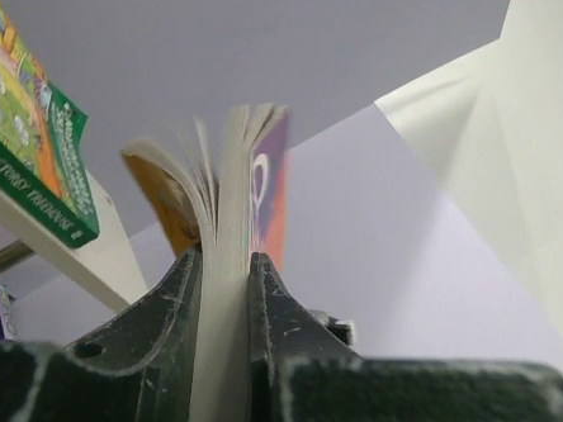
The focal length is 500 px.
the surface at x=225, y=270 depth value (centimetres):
13.5
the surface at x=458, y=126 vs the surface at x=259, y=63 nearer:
surface at x=259, y=63
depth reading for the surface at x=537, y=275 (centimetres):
97.1
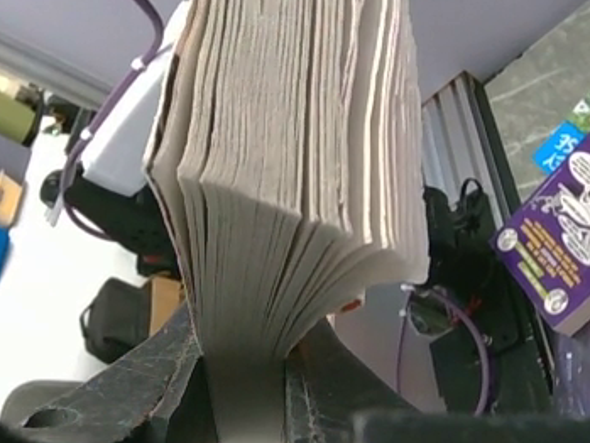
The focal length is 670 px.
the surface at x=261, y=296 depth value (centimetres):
10.1
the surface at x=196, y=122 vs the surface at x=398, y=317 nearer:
surface at x=196, y=122
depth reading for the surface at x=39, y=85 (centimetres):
83.7
